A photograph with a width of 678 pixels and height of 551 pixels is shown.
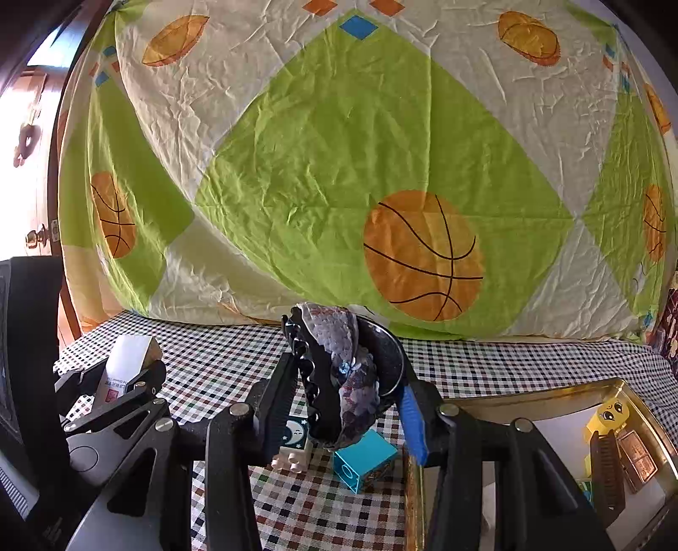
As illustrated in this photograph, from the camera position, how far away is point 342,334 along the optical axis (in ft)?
0.364

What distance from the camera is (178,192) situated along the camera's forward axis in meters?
0.314

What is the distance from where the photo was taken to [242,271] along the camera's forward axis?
35.3 cm

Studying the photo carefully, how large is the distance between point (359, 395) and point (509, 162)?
32.0 centimetres

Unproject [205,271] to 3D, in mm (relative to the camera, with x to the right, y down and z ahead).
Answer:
(-206, -31, 353)

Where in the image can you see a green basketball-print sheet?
(339, 169)

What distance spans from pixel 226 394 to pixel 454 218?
1.081 ft

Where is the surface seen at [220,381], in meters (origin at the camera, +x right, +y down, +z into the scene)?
(-0.144, 0.107, 0.274)

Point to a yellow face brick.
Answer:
(608, 417)

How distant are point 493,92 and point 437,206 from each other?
0.604 ft

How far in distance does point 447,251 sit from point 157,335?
0.453m

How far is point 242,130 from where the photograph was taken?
25.9cm

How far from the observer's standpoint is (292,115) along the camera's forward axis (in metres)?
0.250

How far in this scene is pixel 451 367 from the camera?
30.8cm

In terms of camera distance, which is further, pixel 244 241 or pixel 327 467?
pixel 244 241

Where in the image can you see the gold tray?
[529, 391]

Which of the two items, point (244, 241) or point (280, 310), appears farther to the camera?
point (280, 310)

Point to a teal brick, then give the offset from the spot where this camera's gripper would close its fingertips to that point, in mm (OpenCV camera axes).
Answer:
(364, 459), offset (15, 84, 30)

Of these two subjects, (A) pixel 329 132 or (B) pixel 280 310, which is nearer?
(A) pixel 329 132

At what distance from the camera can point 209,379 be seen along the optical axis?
27.3 cm

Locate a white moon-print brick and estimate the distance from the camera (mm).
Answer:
(293, 444), 171 mm

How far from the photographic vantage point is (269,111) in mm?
249
